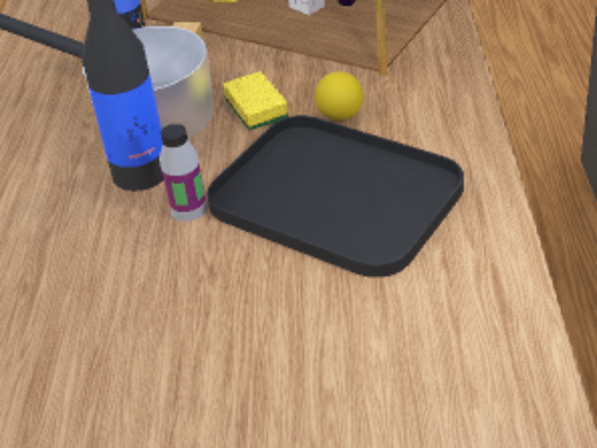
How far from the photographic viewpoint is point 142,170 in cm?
124.6

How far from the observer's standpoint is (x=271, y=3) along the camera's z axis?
159.6 cm

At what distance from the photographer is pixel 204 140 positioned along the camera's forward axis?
1.336 m

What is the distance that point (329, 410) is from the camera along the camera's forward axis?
3.223 feet

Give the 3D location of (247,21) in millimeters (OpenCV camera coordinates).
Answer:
(-82, -324, 1559)

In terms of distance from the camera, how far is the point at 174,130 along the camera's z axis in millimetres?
1151

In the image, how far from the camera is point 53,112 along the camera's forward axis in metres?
1.421

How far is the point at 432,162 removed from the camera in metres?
1.246

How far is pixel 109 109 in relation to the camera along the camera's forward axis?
46.56 inches

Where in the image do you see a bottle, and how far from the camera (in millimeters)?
(120, 87), 1161 millimeters

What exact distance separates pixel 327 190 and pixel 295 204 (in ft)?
0.152

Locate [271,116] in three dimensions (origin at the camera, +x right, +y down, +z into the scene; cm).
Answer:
(-3.7, -14.8, 134.2)
